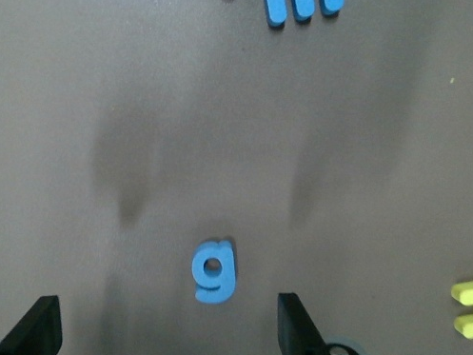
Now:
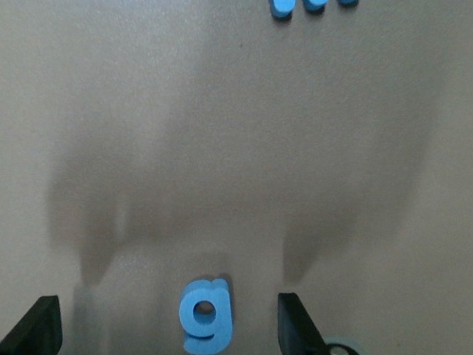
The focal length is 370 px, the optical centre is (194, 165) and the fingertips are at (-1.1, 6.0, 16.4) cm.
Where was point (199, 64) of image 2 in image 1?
[209, 64]
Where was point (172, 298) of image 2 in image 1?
[186, 255]
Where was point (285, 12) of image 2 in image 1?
[278, 22]
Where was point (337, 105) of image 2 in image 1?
[321, 97]
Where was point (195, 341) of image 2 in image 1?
[205, 291]
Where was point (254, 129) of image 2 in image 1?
[253, 117]
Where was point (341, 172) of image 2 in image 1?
[326, 153]
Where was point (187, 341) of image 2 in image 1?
[198, 291]
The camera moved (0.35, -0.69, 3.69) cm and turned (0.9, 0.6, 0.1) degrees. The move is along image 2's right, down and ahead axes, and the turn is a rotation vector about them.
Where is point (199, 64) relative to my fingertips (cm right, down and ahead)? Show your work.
Same point in image 1: (209, 64)
Lens distortion: small
Corrected for the turn = (209, 64) rotated by (-0.9, -0.6, -0.1) degrees = (205, 70)
Disparity in x = 205 - 199 = 6 px, too small to triangulate
Depth by eye ≈ 15.6 cm
Right of the camera = (x - centre x) · depth / focal length = (199 - 194) · 15.6 / 370 = 0.2 cm
Down from the camera = (y - centre y) · depth / focal length = (64 - 165) · 15.6 / 370 = -4.3 cm
Offset = (right, down, depth) - fingertips = (0.2, -4.3, 15.6) - (-1.1, 6.0, 16.4) = (1.3, -10.3, -0.8) cm
Is that point where the fingertips would close? no
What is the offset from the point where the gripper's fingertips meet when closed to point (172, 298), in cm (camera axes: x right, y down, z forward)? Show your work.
Same point in image 1: (186, 255)
Lens distortion: small
Corrected for the turn = (186, 255) rotated by (-0.9, -0.6, -0.1) degrees = (182, 261)
Disparity in y = 261 - 298 = -37 px
Pixels from centre = 261 - 165 = 96 px
Depth = (focal length · move down - pixels from centre · move ahead) / disparity = (370 · (-0.69) - 96 · 3.69) / (-37) = (-255.3 - 354.24) / (-37) = -609.54 / (-37) = 16.5 cm
Right of the camera = (x - centre x) · depth / focal length = (172 - 194) · 16.5 / 370 = -1.0 cm
Down from the camera = (y - centre y) · depth / focal length = (298 - 165) · 16.5 / 370 = 5.9 cm
Offset = (right, down, depth) - fingertips = (-1.0, 5.9, 16.5) - (-1.1, 6.0, 16.4) = (0.1, -0.1, 0.1) cm
Is that point where the fingertips would close? yes
